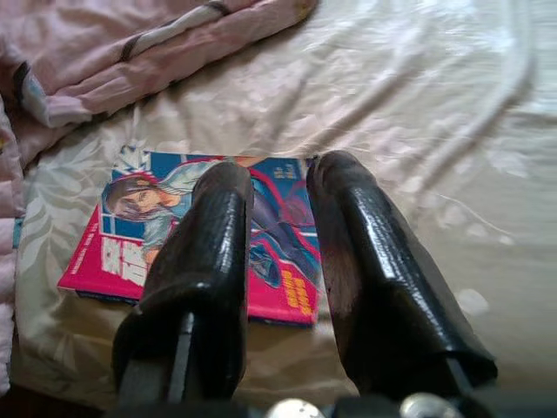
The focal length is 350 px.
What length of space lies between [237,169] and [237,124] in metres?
0.304

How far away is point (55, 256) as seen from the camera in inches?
12.23

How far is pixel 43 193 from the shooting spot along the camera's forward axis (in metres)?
0.343

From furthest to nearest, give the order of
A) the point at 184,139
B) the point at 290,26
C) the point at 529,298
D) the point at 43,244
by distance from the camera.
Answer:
the point at 290,26, the point at 184,139, the point at 43,244, the point at 529,298

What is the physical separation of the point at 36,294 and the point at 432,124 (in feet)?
1.354

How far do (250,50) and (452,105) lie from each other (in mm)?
262

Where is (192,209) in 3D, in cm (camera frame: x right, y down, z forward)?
(-1.9, 0.1, 8.0)

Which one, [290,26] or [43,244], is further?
[290,26]

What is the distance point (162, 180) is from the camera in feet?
1.094

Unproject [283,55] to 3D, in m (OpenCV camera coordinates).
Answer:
(0.010, -0.196, 0.449)

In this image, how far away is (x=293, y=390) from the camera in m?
0.259

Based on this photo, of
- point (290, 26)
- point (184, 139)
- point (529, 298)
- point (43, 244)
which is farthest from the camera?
point (290, 26)

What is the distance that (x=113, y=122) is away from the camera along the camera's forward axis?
0.399 meters

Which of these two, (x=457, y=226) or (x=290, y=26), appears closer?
(x=457, y=226)

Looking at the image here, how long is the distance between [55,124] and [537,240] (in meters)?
0.478

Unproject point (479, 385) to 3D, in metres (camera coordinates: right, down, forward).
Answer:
(0.039, 0.034, 0.065)

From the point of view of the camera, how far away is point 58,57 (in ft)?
1.238

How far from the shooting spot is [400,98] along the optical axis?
0.393m

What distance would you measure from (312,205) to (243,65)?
383 millimetres

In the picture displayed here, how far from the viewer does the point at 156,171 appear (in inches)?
13.38

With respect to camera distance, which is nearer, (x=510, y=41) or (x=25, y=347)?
(x=25, y=347)

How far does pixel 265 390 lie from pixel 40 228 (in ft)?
0.828

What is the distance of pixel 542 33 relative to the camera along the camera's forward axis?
43.9 centimetres
